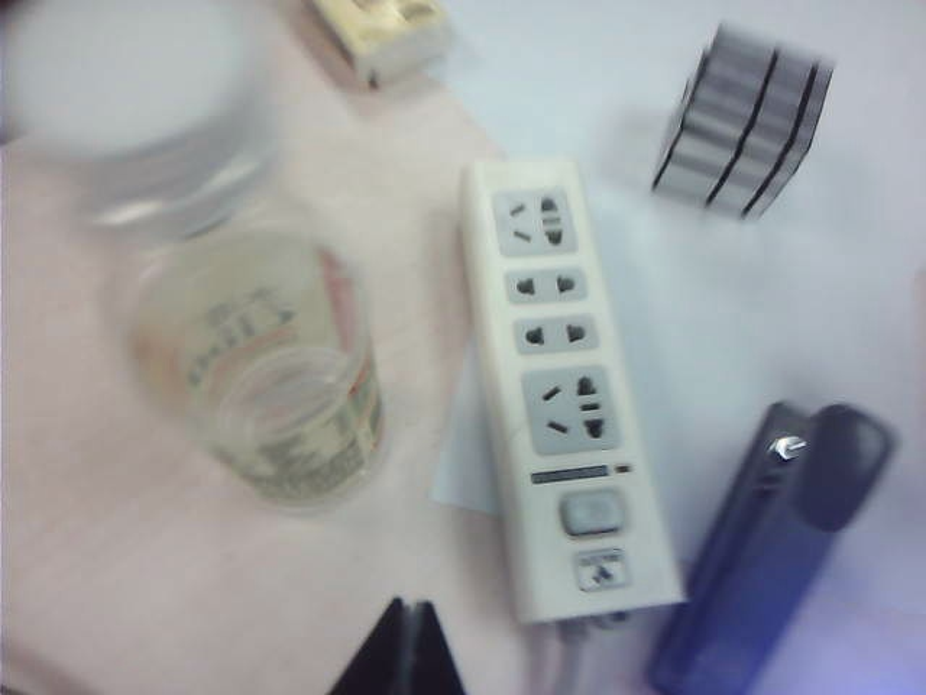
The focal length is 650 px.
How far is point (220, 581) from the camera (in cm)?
25.4
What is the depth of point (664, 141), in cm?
35.8
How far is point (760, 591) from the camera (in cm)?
22.7
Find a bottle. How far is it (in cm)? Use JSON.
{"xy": [239, 312], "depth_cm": 13.4}
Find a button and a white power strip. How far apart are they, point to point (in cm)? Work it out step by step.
Button: pixel (589, 513), depth ≈ 23.7 cm
White power strip: pixel (589, 550), depth ≈ 23.3 cm
Difference in the image plane ≈ 1.2 cm
Depth difference = 23.7 - 23.3 = 0.4 cm
Straight-line distance = √(difference in the image plane² + depth difference²) = √(1.2² + 0.4²) = 1.3 cm
